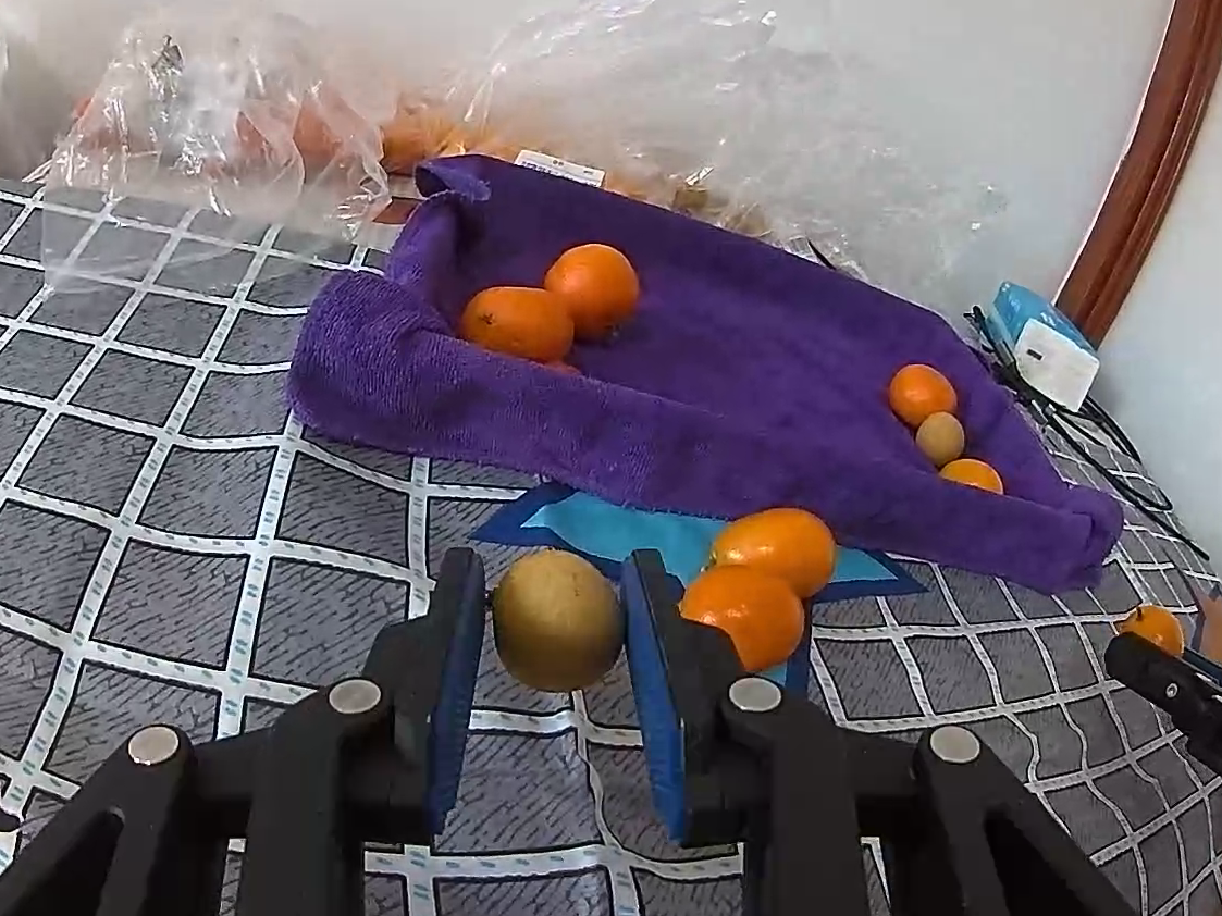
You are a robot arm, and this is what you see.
Tell me the width of the yellow-green fruit at <558, 613> in the real world. Roughly is fine.
Roughly 21 millimetres
What distance separates the yellow-green fruit at <558, 613> from the purple towel at <739, 396>? Roughly is fine.
Roughly 212 millimetres
Which one is farther, camera-wise: the large orange at <745, 603> or the purple towel at <739, 396>?
The purple towel
What's the z-distance of the yellow-green fruit at <558, 613> from the camera? Roughly is fine.
Roughly 103 millimetres
